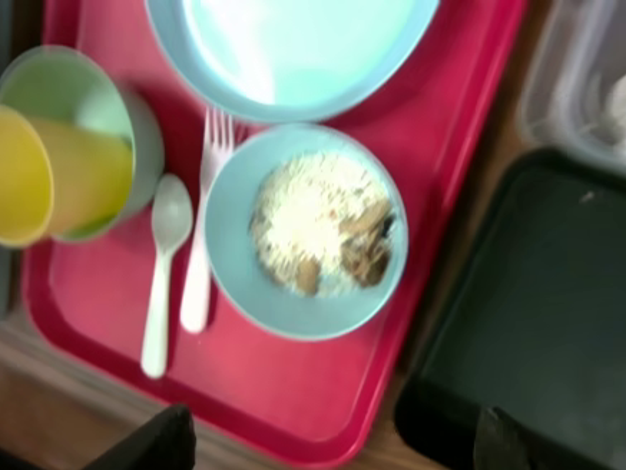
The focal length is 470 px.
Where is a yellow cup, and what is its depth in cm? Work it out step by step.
Pixel: (78, 162)
Edges: (20, 245), (54, 122)
Size in pixels = sqrt((54 - 20)^2 + (245 - 122)^2) = 128 px
Real size: about 7.4 cm
Distance = focal length * real size / size in pixels = 470 * 7.4 / 128 = 27.2 cm
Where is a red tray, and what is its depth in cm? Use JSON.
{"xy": [285, 393], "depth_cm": 33.5}
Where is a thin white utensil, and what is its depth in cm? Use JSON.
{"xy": [171, 217], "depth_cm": 32.3}
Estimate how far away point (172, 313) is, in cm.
34.8
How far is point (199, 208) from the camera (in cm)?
31.6
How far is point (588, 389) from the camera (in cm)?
27.1
